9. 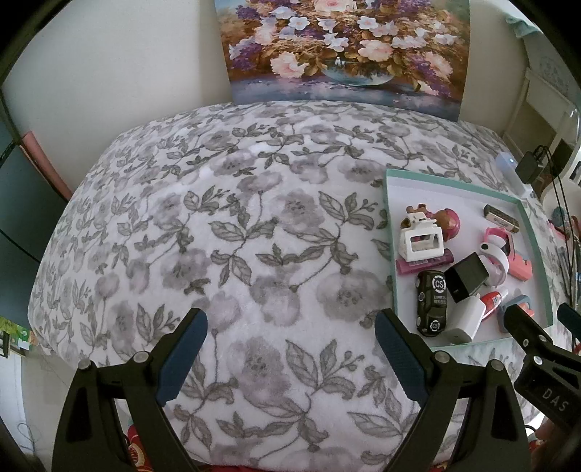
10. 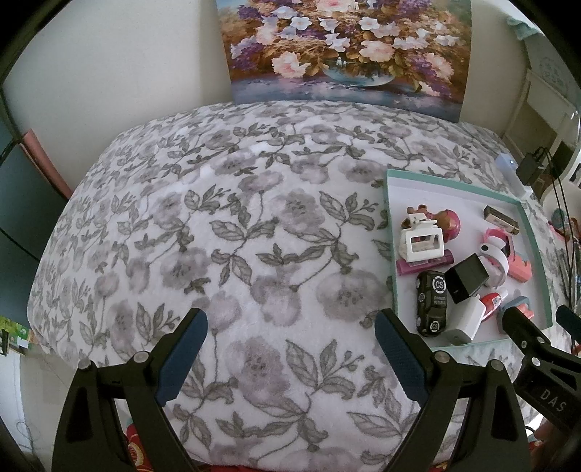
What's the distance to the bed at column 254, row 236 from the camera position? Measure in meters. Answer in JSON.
{"result_m": 0.280}

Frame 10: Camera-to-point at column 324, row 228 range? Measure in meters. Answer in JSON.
{"result_m": 0.276}

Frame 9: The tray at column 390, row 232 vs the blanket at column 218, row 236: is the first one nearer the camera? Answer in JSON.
{"result": true}

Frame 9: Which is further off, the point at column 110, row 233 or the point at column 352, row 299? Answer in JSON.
{"result": "point at column 110, row 233"}

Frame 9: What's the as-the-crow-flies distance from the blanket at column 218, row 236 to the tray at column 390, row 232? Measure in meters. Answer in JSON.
{"result_m": 0.217}

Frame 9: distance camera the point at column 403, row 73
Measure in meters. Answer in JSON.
{"result_m": 0.344}

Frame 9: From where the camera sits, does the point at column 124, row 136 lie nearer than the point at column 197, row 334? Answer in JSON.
{"result": false}

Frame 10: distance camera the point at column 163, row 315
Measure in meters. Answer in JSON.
{"result_m": 0.239}

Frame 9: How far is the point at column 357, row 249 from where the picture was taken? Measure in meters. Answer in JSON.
{"result_m": 0.257}

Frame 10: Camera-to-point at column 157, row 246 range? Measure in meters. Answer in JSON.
{"result_m": 0.290}

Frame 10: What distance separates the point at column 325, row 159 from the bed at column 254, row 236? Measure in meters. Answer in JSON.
{"result_m": 0.175}

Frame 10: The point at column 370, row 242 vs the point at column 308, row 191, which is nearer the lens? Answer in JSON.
{"result": "point at column 370, row 242"}

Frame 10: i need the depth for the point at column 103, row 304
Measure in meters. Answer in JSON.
{"result_m": 0.250}

